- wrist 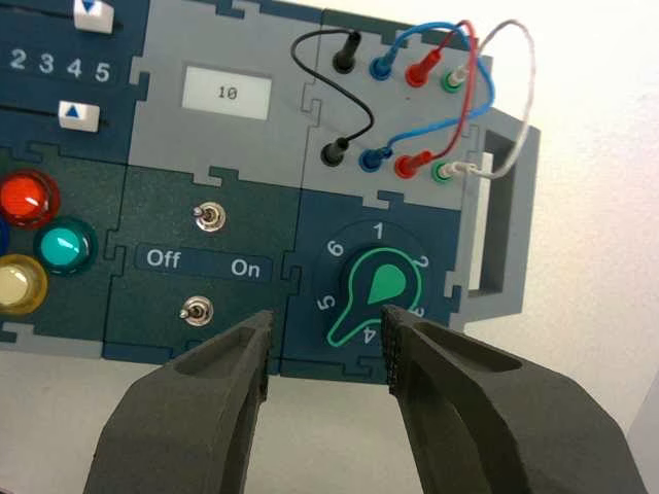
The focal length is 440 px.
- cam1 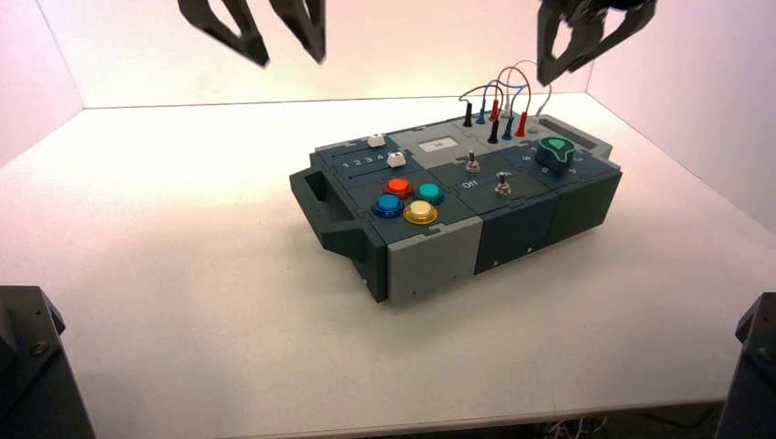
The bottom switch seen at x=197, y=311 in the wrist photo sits 24 centimeters from the camera.
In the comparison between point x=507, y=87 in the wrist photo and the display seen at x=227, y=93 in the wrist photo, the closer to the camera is the display seen at x=227, y=93 in the wrist photo.
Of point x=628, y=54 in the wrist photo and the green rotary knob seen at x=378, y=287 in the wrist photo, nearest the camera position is the green rotary knob seen at x=378, y=287 in the wrist photo.
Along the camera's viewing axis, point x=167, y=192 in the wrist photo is 24 centimeters out.
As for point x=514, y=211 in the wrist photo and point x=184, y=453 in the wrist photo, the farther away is point x=514, y=211 in the wrist photo.
